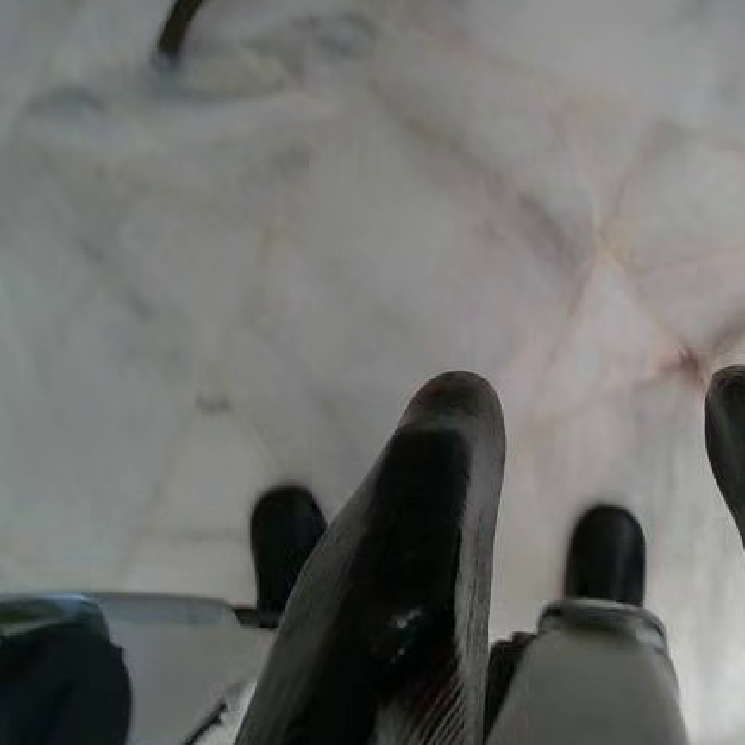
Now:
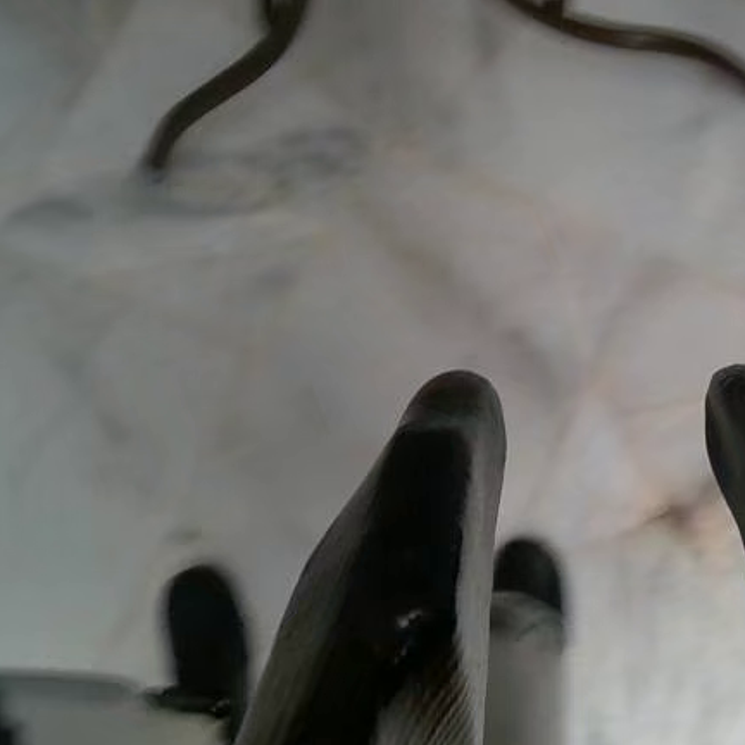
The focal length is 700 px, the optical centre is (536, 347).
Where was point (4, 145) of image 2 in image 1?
[11, 38]
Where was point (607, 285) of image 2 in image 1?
[618, 152]
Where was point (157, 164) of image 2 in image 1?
[170, 51]
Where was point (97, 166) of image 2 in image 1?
[107, 57]
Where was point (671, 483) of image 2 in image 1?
[686, 334]
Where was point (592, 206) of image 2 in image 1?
[600, 79]
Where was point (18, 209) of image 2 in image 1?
[29, 101]
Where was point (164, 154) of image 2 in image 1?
[176, 41]
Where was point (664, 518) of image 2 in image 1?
[680, 367]
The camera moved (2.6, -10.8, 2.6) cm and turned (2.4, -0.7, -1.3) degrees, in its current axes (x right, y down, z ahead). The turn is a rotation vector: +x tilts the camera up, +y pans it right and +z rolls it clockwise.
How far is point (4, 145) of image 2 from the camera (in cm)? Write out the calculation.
In image 1: (11, 38)
Lens distortion: small
Corrected for the turn = (11, 38) rotated by (-2.4, 0.7, 1.3) degrees = (40, 64)
Parallax in y = 64 - 145 = -81 px
Pixels from centre = 64 - 347 = -283 px
Depth = (focal length * move down - pixels from centre * move ahead) / parallax = (700 * (-10.8) - (-283) * 2.6) / (-81) = (-7560 - (-735.8)) / (-81) = -6824.2 / (-81) = 84.2 cm
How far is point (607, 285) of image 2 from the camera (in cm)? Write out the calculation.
In image 1: (618, 152)
Lens distortion: small
Corrected for the turn = (618, 152) rotated by (-2.4, 0.7, 1.3) degrees = (630, 185)
Parallax in y = 185 - 285 = -100 px
Pixels from centre = 185 - 347 = -162 px
Depth = (focal length * move down - pixels from centre * move ahead) / parallax = (700 * (-10.8) - (-162) * 2.6) / (-100) = (-7560 - (-421.2)) / (-100) = -7138.8 / (-100) = 71.4 cm
